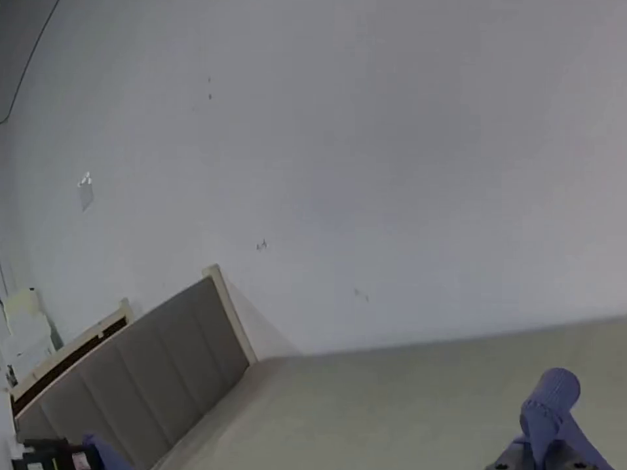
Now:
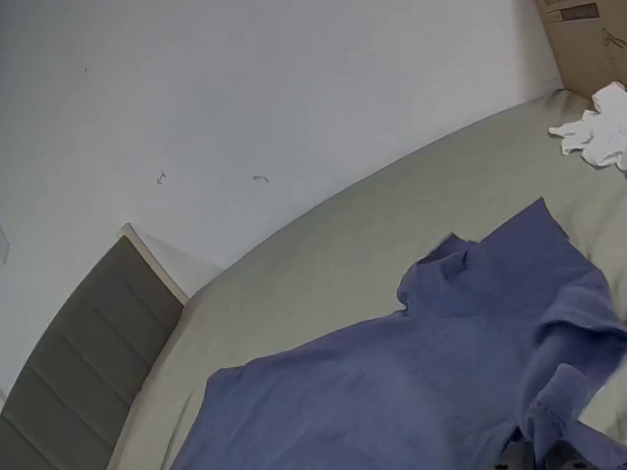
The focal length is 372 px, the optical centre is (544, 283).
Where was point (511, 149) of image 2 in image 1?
[618, 400]
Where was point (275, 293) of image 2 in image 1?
[355, 454]
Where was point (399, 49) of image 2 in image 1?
[532, 226]
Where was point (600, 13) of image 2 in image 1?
out of view
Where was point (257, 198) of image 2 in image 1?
[352, 309]
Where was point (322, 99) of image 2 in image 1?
[443, 248]
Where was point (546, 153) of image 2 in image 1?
out of view
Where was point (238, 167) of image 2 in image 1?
[342, 273]
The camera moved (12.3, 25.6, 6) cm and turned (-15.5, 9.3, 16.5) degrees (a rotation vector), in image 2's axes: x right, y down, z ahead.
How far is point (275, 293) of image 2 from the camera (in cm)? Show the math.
Same point in image 1: (355, 454)
Lens distortion: too large to triangulate
Depth ≈ 59.7 cm
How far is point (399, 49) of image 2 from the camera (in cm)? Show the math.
Same point in image 1: (532, 226)
Lens distortion: too large to triangulate
Depth ≈ 80.7 cm
